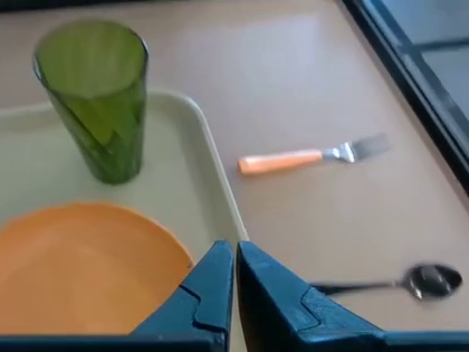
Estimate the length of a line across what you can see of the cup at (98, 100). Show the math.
Actual span ≈ 8.8 cm
Edges: (63, 121), (145, 74)
Apparent span = √((145 − 63)² + (121 − 74)²) = 95 px
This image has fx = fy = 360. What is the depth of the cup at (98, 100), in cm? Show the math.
Distance = focal length × actual span ÷ apparent span = 360 × 8.8 ÷ 95 = 33.3 cm
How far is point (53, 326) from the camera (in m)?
0.344
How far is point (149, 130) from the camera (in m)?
0.468
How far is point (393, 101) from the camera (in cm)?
55.2
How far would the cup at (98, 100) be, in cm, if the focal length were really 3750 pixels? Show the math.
Distance = focal length × actual span ÷ apparent span = 3750 × 8.8 ÷ 95 = 347.4 cm
